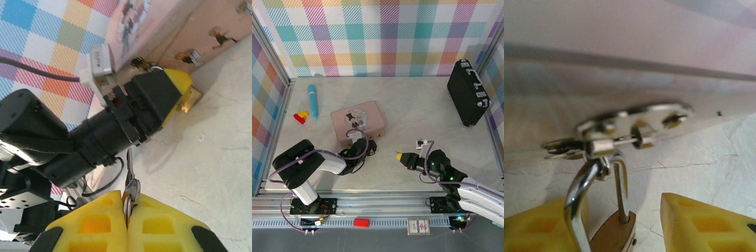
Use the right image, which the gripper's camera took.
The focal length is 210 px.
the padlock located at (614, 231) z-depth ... 0.088 m
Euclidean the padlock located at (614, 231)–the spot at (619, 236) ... 0.003 m
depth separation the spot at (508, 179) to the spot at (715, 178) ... 0.082 m
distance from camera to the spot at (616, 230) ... 0.089 m
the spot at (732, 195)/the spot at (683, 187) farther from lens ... The spot at (732, 195)
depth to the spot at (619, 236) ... 0.087 m
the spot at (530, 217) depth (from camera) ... 0.069 m
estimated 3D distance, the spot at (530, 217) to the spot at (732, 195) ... 0.162 m
